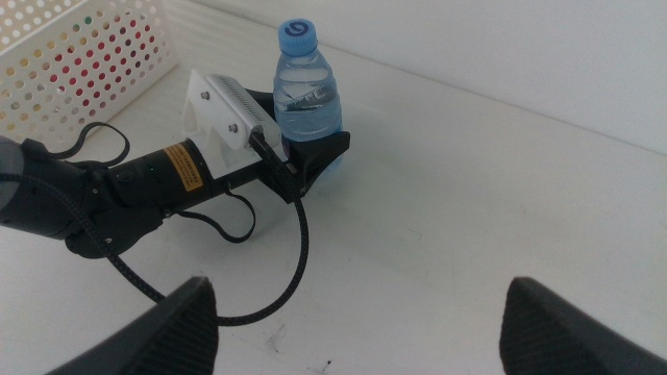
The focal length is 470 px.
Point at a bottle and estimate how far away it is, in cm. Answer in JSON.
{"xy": [305, 89], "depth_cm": 40.7}
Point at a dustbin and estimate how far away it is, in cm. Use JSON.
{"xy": [63, 53], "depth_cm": 47.4}
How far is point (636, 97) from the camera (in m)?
0.48
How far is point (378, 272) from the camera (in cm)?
43.7
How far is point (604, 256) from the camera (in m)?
0.44
